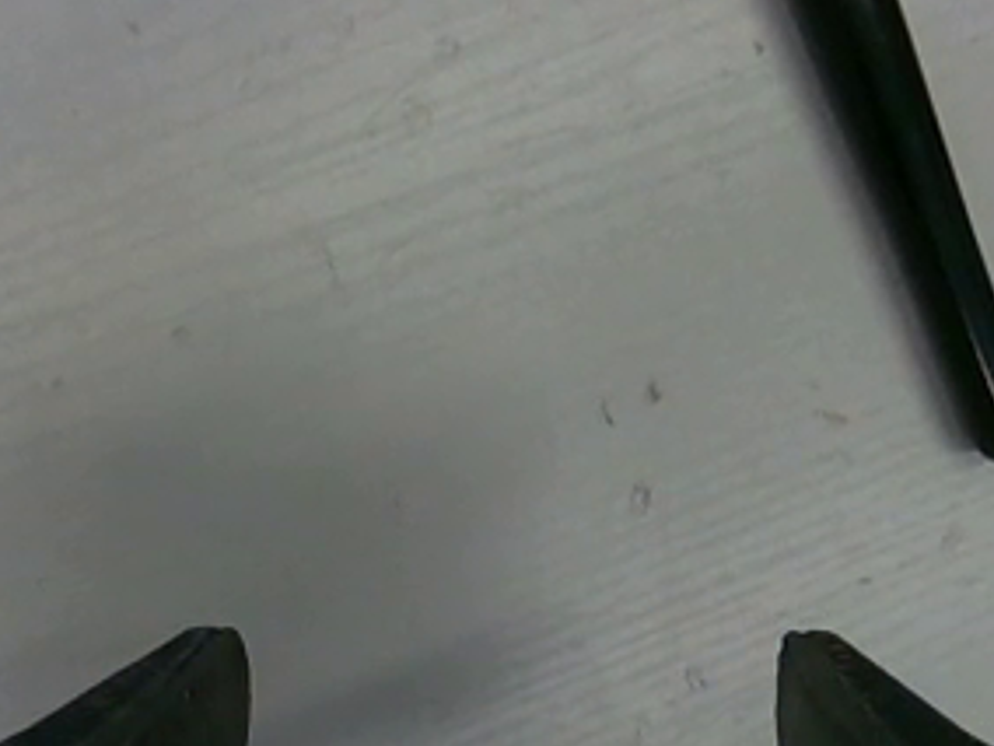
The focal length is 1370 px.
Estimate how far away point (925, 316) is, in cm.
21.5
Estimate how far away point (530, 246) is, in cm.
20.1
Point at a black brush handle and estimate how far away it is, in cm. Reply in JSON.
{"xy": [873, 47], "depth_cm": 20.0}
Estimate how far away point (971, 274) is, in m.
0.21
